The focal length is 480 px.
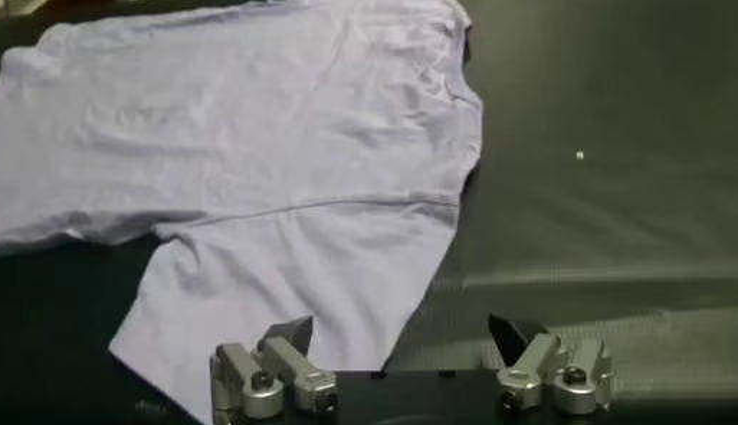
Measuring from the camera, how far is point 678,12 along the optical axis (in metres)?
0.455

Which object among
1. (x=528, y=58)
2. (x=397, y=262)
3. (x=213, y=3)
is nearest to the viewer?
(x=397, y=262)

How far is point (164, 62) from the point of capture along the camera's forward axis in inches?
19.18

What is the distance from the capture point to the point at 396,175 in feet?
1.087

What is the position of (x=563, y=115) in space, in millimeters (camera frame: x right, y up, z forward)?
(151, 75, 362)

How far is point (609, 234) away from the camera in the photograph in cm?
28.0

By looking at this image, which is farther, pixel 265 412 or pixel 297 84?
pixel 297 84

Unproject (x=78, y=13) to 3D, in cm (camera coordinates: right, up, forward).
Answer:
(-36.9, 25.2, 60.6)

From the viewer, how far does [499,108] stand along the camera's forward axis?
14.82 inches

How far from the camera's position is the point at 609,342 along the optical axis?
234 mm

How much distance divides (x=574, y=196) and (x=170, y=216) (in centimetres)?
26.8

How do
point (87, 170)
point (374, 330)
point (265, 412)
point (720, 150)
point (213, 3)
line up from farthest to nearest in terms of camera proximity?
1. point (213, 3)
2. point (87, 170)
3. point (720, 150)
4. point (374, 330)
5. point (265, 412)

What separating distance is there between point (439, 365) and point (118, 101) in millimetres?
384

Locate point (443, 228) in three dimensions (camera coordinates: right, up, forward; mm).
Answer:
(47, -10, 294)

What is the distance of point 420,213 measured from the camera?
303mm

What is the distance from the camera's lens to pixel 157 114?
0.420m

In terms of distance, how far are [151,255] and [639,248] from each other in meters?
0.300

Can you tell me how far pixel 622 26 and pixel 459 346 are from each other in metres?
0.377

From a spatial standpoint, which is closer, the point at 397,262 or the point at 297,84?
the point at 397,262

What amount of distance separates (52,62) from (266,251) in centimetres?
39.8

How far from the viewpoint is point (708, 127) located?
0.336m

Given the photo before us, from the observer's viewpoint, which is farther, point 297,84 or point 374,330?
point 297,84

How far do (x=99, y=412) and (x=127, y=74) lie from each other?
0.355 meters
